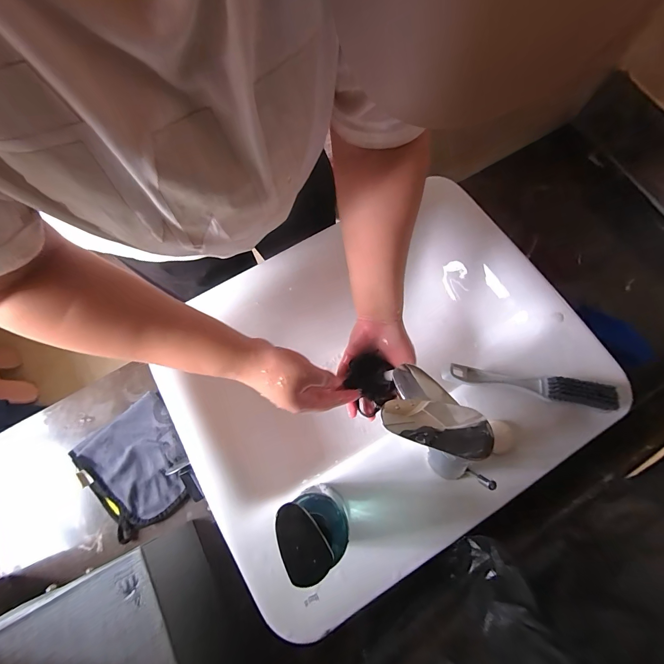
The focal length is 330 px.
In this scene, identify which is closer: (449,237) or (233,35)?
(233,35)

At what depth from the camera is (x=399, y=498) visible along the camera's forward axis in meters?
0.41

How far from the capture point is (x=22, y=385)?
4.159 ft

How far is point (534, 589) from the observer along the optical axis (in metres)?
0.26

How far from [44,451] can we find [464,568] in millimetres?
2282

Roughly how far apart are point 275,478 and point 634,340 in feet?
2.00

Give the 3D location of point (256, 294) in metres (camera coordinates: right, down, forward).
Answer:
(-0.132, -0.065, 0.576)

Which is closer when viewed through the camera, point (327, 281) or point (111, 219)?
point (111, 219)

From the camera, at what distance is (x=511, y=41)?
67.2cm

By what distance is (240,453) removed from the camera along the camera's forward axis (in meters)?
0.43

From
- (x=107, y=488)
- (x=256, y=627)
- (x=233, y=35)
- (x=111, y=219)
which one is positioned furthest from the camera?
(x=107, y=488)

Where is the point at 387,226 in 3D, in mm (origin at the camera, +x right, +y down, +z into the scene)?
(60, -114, 357)

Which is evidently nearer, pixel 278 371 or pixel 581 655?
pixel 581 655

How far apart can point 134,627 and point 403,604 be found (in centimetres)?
28.6

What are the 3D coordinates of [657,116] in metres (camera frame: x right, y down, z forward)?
(0.577, -0.382, 0.587)

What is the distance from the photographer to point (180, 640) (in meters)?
0.34

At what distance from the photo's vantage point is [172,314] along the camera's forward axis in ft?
1.13

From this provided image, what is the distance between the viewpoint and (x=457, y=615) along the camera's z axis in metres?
0.31

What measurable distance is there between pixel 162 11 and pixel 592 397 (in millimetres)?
527

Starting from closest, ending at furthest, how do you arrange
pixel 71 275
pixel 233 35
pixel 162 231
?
pixel 233 35
pixel 162 231
pixel 71 275

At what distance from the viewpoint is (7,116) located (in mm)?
153

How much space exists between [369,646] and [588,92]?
0.98 metres

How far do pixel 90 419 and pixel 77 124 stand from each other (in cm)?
51.0
